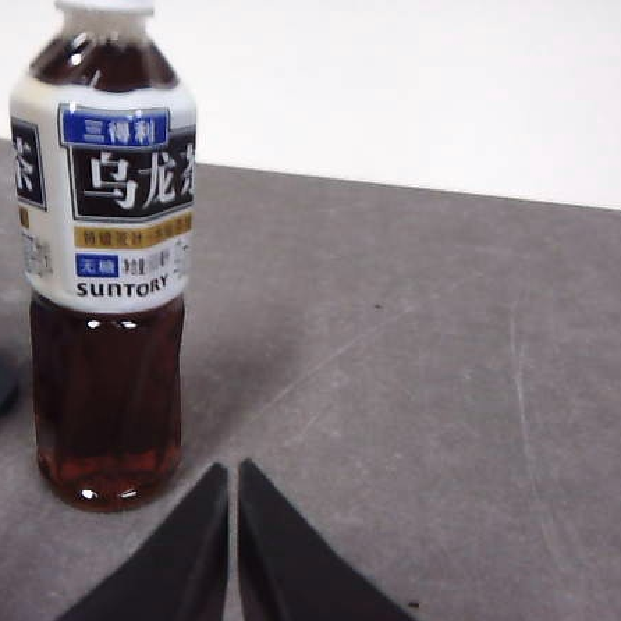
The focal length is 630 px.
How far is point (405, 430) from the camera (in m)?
0.334
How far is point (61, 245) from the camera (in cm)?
19.9
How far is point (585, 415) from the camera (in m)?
0.359
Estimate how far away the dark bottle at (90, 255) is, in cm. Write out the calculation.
True size ≈ 5.4 cm
Endpoints: (25, 255), (187, 255)
Size in the image = 187 − 25 = 162 px
Distance from the camera = focal length × true size ÷ size in the image = 630 × 5.4 ÷ 162 = 21.0 cm
